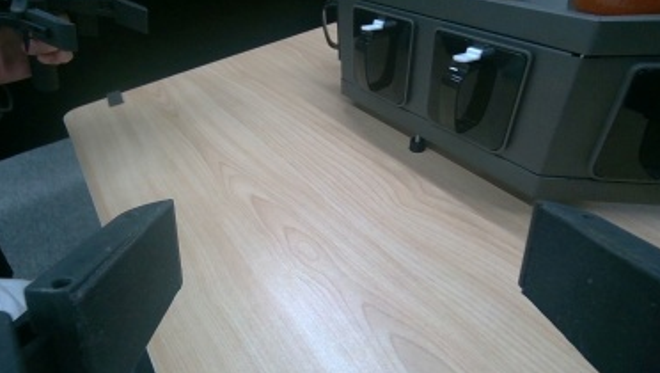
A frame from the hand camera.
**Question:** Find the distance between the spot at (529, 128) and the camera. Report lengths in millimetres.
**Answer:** approximately 287 millimetres

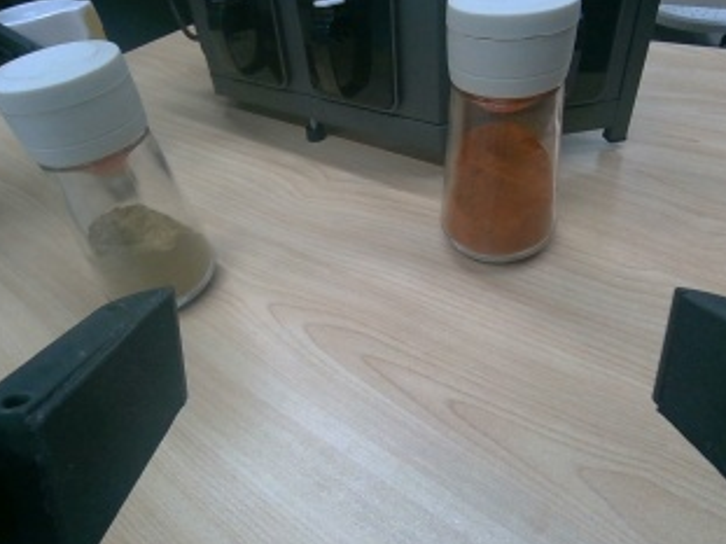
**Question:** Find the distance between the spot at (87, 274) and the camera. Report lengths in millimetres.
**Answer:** approximately 343 millimetres

